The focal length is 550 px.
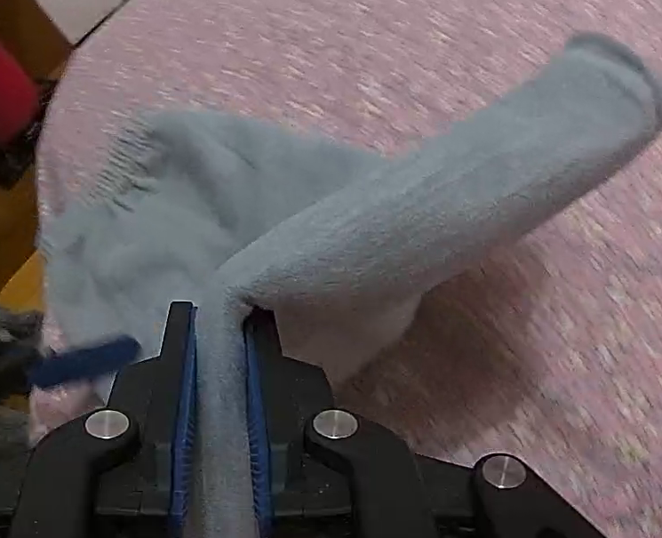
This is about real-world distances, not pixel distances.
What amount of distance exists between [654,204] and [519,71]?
0.336ft

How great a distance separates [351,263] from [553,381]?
0.375ft

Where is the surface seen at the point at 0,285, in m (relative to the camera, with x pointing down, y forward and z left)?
(0.052, 0.956, 0.650)

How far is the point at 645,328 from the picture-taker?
0.19 m

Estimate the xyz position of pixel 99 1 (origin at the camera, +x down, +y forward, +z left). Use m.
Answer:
(-0.649, 1.137, 0.551)

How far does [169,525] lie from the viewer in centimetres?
7.0

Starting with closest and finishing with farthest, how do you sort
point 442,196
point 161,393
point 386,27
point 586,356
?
1. point 161,393
2. point 442,196
3. point 586,356
4. point 386,27

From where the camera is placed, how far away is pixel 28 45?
96.3 centimetres

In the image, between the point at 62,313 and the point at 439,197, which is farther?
the point at 62,313

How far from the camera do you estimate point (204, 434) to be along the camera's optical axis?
103 mm

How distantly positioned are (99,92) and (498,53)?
0.968 feet

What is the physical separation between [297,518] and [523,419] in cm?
14.0

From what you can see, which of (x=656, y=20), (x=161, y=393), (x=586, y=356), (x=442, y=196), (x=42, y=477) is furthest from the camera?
(x=656, y=20)

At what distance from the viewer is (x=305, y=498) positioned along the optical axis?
0.247ft

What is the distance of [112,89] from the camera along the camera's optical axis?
37.6cm

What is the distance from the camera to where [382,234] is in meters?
0.12

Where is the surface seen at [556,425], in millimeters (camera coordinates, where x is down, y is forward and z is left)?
(58, 184, -84)

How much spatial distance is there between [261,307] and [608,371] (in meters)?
0.14

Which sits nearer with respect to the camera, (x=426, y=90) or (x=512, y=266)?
(x=512, y=266)

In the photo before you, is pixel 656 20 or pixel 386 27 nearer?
pixel 656 20

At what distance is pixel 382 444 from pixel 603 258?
0.16m

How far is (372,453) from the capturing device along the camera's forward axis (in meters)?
0.08

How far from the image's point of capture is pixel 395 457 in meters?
0.08
